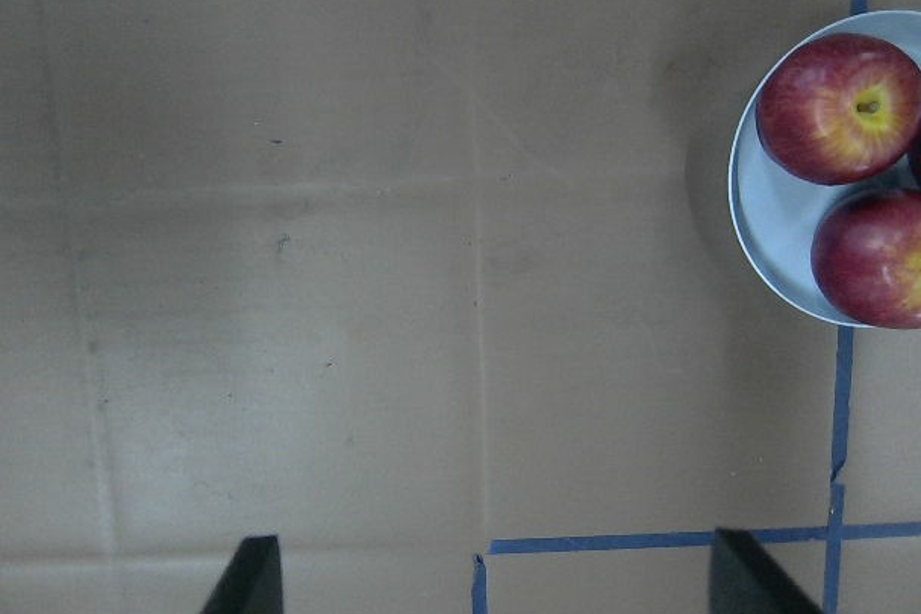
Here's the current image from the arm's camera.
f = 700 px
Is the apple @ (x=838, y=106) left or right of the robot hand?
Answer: Right, that's it.
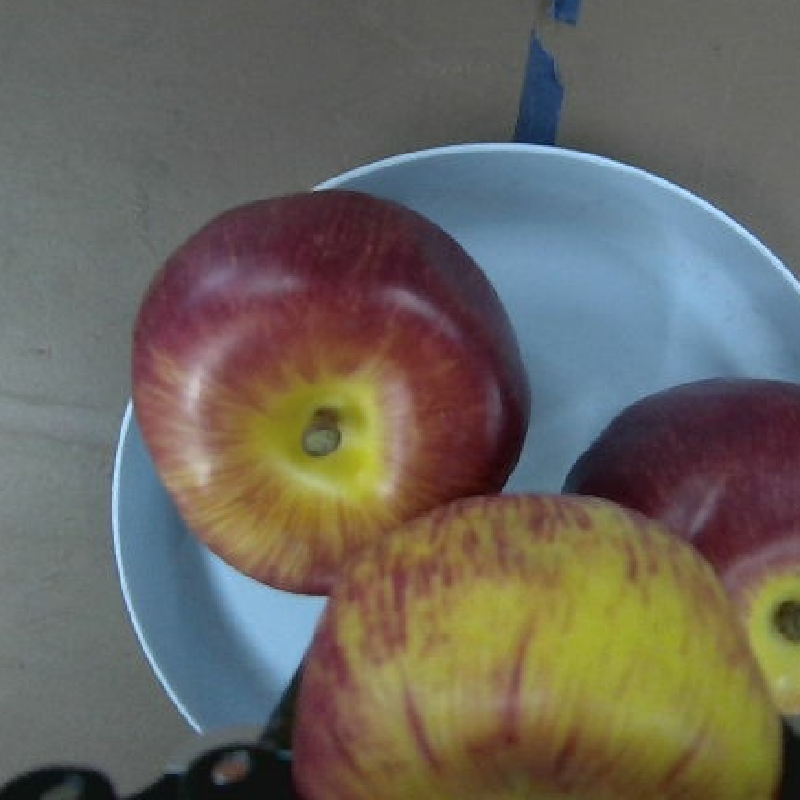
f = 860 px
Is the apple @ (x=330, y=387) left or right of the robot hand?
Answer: Left, that's it.
